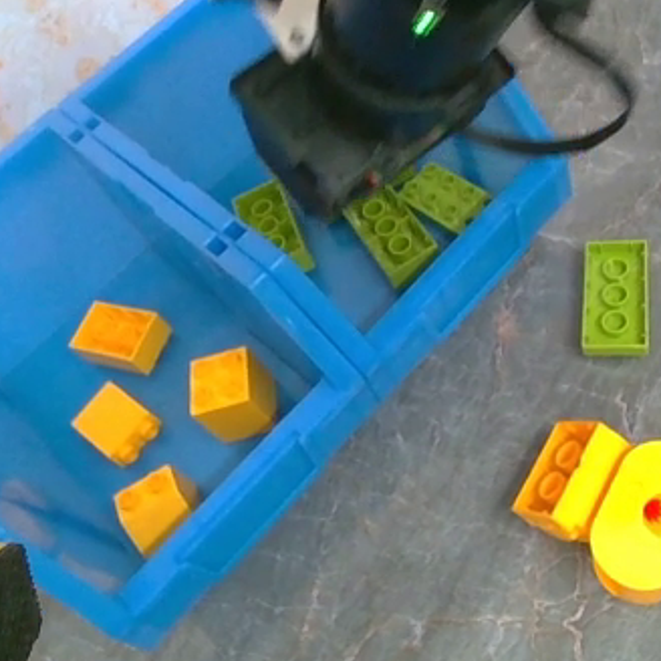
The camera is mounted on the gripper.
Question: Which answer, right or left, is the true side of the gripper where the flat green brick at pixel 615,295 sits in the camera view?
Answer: Right

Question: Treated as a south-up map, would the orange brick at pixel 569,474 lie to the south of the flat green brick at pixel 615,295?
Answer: No

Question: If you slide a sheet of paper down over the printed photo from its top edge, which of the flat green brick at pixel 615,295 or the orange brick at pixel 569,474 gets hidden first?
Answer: The flat green brick

